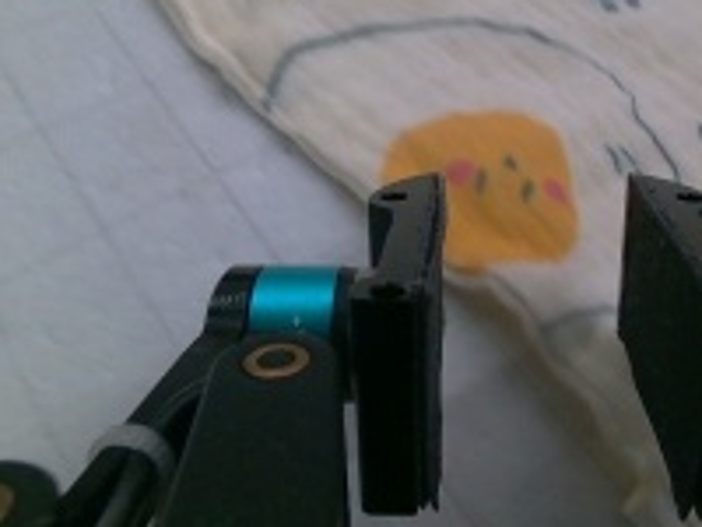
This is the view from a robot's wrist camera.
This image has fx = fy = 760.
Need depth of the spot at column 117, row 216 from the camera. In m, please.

around 0.131 m

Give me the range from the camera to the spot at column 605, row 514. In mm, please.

around 109 mm

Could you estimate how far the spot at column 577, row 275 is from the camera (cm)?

around 12.7 cm

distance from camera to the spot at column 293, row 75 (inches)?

around 5.8 in

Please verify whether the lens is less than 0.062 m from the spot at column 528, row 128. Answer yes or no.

no

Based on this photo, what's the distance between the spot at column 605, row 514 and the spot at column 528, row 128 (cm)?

around 7.1 cm

